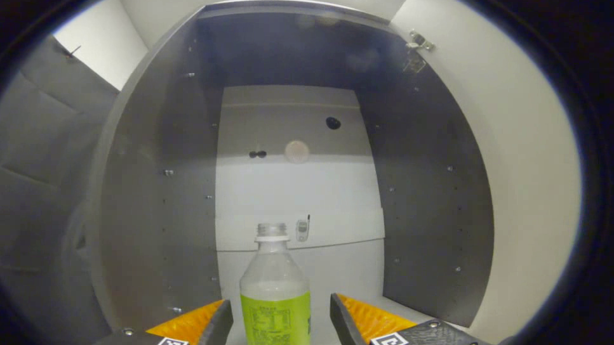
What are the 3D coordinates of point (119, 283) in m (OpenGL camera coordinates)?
(-0.122, -0.082, -0.070)

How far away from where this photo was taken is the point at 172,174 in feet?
0.61

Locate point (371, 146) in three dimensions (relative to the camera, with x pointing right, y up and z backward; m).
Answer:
(0.169, 0.079, -0.506)

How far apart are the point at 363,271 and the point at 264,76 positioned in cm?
59.9

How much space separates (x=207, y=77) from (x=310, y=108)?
280 mm

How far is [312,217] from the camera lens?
43.0 cm

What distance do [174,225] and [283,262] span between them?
135 mm

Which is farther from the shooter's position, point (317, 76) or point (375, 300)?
point (317, 76)

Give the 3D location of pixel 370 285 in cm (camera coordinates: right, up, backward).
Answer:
(16.5, -29.5, -39.9)

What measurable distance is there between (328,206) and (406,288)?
0.27 m

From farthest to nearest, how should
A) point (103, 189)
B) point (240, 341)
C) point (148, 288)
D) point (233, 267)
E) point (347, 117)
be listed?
point (347, 117)
point (233, 267)
point (240, 341)
point (148, 288)
point (103, 189)

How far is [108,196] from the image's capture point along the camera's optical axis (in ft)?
0.27

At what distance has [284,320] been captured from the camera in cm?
12.5

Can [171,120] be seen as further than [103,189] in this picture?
Yes

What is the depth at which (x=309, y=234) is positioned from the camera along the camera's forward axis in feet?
1.37

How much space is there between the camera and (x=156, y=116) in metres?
0.15

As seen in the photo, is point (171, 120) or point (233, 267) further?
point (233, 267)

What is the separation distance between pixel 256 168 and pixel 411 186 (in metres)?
0.33

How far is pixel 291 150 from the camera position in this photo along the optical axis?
47.1 centimetres

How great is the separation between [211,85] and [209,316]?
17.32 inches

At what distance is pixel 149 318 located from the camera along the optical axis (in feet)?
0.28

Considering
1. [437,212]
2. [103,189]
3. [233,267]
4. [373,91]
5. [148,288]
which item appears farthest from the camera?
[373,91]

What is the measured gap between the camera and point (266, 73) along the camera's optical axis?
0.46 meters
